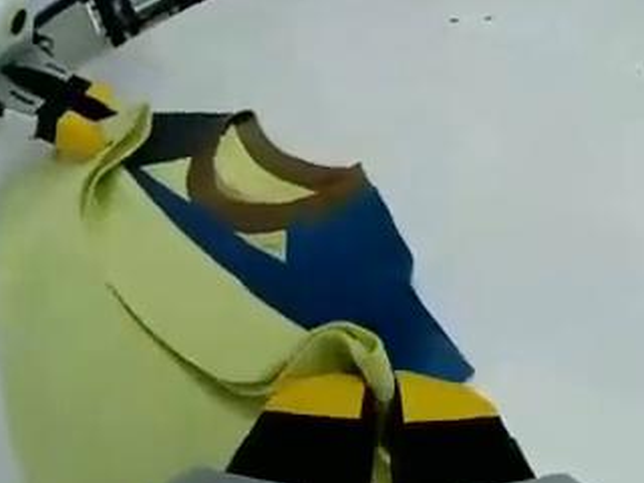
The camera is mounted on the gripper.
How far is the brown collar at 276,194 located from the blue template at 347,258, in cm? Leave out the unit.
6.8
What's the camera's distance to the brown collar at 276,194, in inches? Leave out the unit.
9.3
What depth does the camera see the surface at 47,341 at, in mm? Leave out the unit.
196
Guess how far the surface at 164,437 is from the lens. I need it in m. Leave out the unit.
0.150
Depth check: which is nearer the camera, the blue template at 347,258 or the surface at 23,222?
blue template at 347,258
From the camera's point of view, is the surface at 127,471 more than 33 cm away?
no
